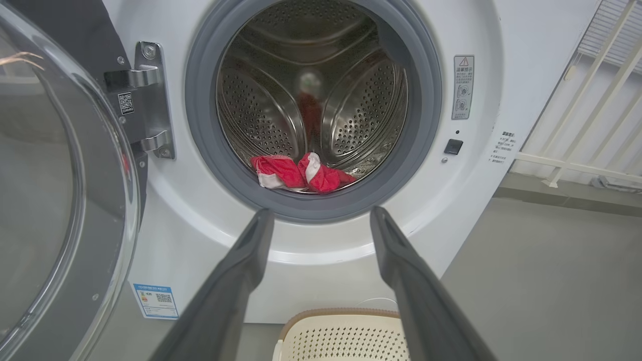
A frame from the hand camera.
(1) Is the spot at pixel (479, 293) farther from the camera than the spot at pixel (76, 309), or is it the other way around?
Solution: The spot at pixel (479, 293)
(2) depth of the spot at pixel (570, 291)
Solution: 76.6 cm
(3) Does the spot at pixel (453, 140) or the spot at pixel (424, 57) sit farther from the camera?
Solution: The spot at pixel (453, 140)
(4) Could you check which is nearer to the camera, the spot at pixel (500, 330) or the spot at pixel (134, 57)?
Solution: The spot at pixel (134, 57)
(5) Work out how far the spot at pixel (500, 330) is from the spot at pixel (479, 293).
Solution: 11.3 cm
